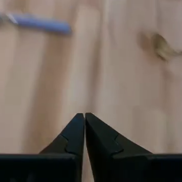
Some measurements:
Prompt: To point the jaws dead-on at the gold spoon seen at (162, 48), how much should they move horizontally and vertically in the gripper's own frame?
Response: Right by 13 cm / up by 3 cm.

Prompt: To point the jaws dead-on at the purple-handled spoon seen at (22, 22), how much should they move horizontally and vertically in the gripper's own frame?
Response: Left by 9 cm / up by 7 cm.

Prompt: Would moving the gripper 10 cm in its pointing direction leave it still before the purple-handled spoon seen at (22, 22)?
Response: Yes.

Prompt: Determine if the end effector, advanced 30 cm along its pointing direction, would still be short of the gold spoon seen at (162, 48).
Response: No.

